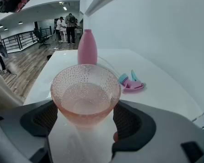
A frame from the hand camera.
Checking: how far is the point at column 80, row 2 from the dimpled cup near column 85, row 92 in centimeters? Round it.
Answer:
360 centimeters
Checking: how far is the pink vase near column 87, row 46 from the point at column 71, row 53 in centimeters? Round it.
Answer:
21 centimeters
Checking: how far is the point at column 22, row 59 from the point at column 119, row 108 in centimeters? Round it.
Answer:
336 centimeters
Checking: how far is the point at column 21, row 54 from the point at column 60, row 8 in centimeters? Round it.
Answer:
433 centimeters
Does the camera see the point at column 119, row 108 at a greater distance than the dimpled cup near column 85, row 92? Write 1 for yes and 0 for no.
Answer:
0
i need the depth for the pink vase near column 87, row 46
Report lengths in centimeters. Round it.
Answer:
21 centimeters
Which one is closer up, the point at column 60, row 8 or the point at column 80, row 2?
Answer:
The point at column 80, row 2
